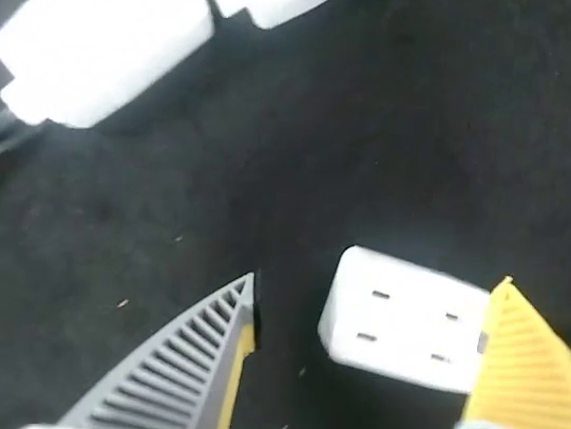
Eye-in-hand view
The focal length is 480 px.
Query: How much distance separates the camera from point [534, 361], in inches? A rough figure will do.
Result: 4 in, roughly.
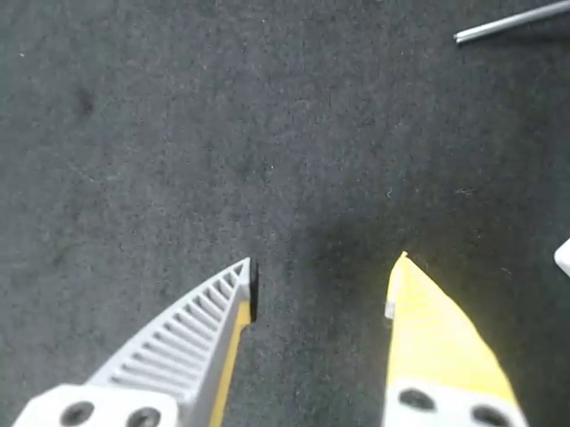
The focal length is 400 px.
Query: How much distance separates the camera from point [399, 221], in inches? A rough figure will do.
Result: 6 in, roughly.
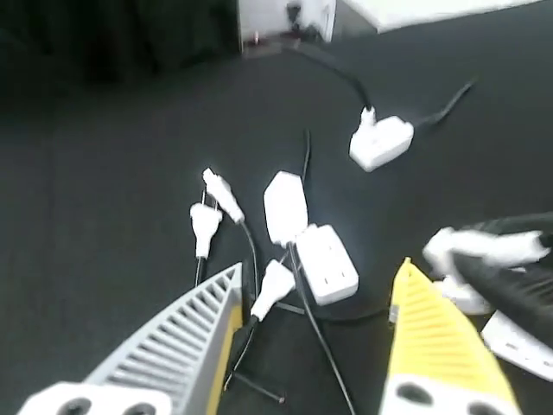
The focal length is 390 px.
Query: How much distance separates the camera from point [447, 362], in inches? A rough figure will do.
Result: 3 in, roughly.
